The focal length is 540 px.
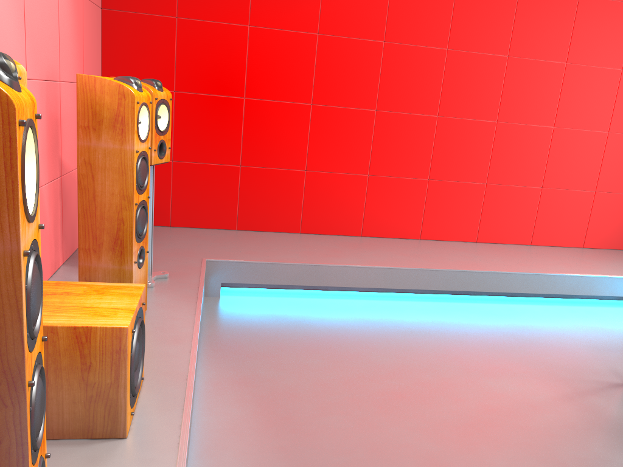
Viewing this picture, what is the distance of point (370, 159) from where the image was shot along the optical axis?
4212mm

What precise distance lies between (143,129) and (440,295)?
2.48 metres

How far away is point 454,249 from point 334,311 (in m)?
1.32

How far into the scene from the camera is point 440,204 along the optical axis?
4397mm

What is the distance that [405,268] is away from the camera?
3614 millimetres

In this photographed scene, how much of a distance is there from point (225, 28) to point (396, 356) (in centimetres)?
254

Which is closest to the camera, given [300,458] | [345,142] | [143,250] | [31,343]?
[31,343]

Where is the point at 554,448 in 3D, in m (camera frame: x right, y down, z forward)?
(0.99, 0.87, 2.19)

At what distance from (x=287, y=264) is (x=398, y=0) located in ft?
6.93

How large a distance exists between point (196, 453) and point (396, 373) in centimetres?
113

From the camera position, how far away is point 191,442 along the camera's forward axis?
201cm

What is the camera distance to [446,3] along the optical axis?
13.1 feet

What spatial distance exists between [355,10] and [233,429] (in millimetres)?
3062

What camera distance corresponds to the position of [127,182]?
7.10 ft

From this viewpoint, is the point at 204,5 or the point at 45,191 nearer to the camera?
the point at 45,191

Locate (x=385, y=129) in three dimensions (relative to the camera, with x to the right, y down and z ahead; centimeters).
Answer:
(57, -80, 417)

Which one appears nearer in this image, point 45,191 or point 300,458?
point 300,458

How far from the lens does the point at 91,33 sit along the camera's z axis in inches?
135

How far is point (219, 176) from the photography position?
4064mm

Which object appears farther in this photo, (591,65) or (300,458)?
(591,65)

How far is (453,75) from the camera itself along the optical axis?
13.6ft

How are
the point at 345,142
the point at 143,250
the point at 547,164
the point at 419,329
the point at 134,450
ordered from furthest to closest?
the point at 547,164 > the point at 345,142 > the point at 419,329 > the point at 143,250 > the point at 134,450

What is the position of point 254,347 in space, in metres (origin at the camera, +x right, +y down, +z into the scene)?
(-0.30, 0.60, 2.82)
